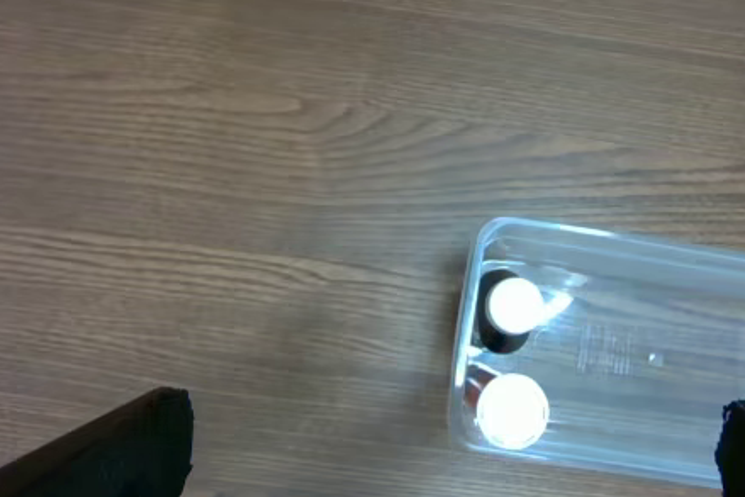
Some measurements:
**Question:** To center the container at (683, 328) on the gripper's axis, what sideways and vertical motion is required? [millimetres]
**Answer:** 176mm to the right, 184mm down

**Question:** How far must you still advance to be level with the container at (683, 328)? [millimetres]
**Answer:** ~272mm

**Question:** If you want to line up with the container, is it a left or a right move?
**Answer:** right

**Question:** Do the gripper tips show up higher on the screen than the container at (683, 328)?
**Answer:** no

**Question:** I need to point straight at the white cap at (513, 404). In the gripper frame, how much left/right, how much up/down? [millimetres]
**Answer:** 29mm to the right, 117mm down

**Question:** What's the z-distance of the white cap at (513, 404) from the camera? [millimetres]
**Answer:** ~258mm

